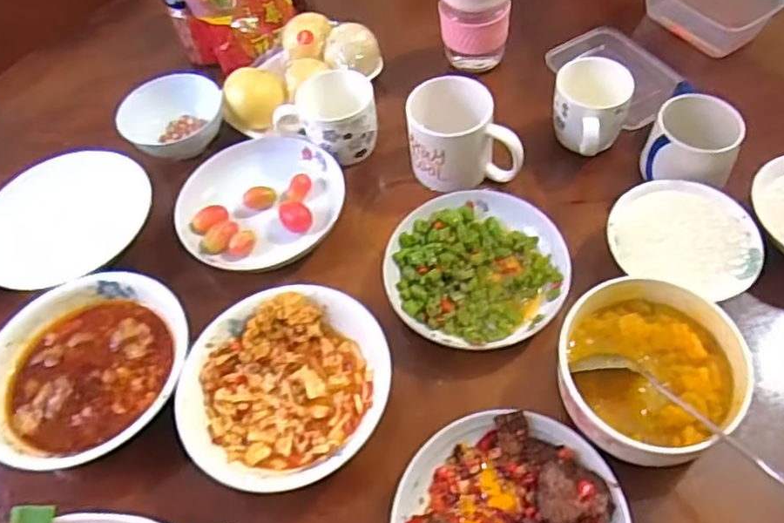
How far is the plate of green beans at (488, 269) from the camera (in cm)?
64.3
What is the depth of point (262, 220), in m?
0.685
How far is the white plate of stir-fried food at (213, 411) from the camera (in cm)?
55.8
